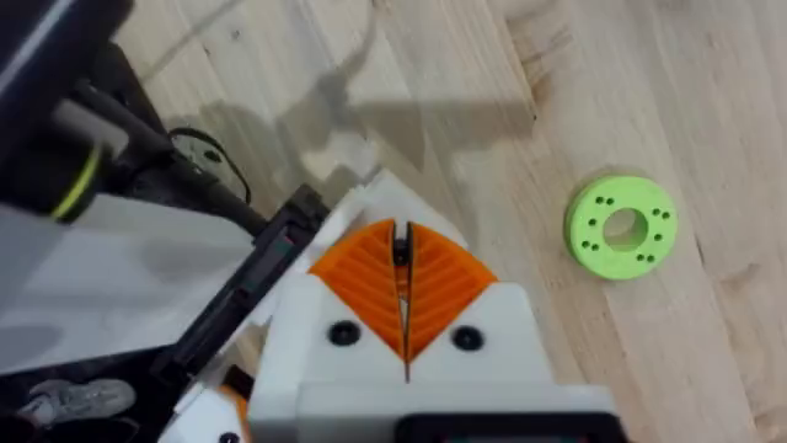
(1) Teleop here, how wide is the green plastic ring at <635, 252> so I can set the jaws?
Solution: Approximately 9.1 centimeters.
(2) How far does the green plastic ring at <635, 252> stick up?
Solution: Its top is 2.1 centimeters up.
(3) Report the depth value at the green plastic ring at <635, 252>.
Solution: The camera is 37.6 centimeters from the green plastic ring at <635, 252>.
